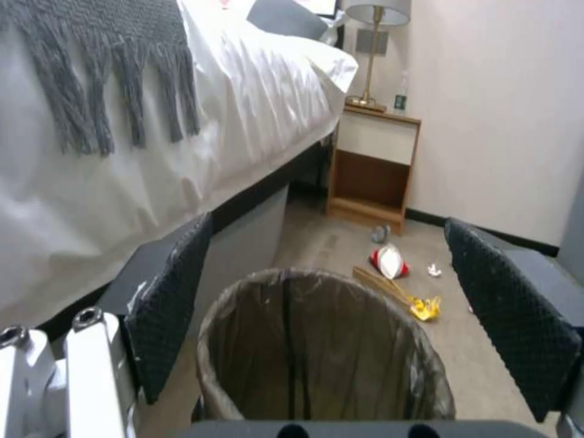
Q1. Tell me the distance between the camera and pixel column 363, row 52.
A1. The camera's distance to pixel column 363, row 52 comes out to 150.0 cm.

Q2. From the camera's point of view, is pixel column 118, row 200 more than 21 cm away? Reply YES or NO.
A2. YES

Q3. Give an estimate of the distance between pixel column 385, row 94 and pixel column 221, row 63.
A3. The distance from pixel column 385, row 94 to pixel column 221, row 63 is 122.3 cm.

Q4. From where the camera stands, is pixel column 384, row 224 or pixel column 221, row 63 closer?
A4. Between pixel column 384, row 224 and pixel column 221, row 63, the lens is nearest to pixel column 221, row 63.

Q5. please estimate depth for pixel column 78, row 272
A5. The camera is separated from pixel column 78, row 272 by 31.2 cm.

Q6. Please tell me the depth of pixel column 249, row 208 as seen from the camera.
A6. Pixel column 249, row 208 sits 79.3 cm from the camera.

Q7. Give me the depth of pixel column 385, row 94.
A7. The camera sees pixel column 385, row 94 at a depth of 151.6 cm.

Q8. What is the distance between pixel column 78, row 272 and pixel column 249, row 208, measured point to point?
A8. distance from pixel column 78, row 272 to pixel column 249, row 208 is roughly 49.8 cm

